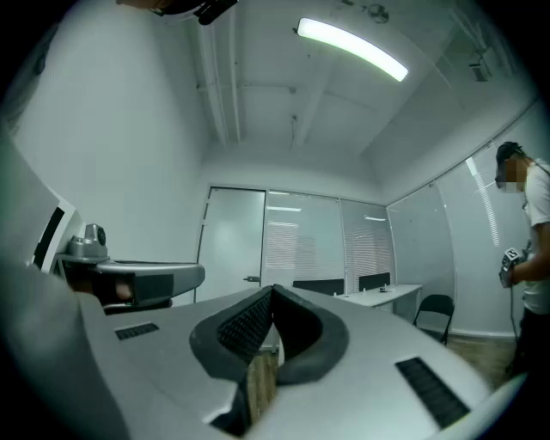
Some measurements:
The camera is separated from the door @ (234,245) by 173.4 centimeters.
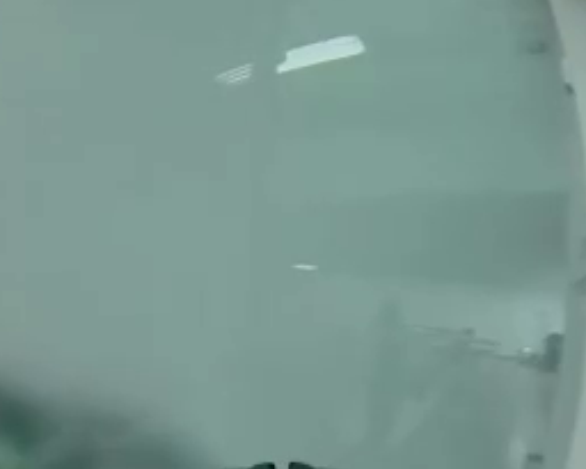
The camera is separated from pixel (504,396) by 67.3 centimeters.
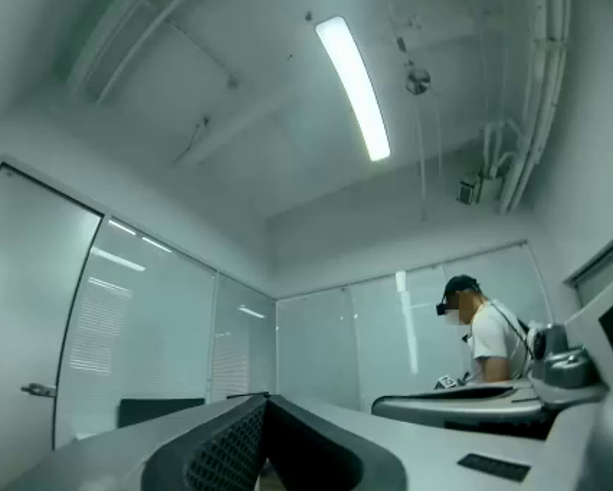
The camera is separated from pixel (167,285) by 165.1 centimeters.
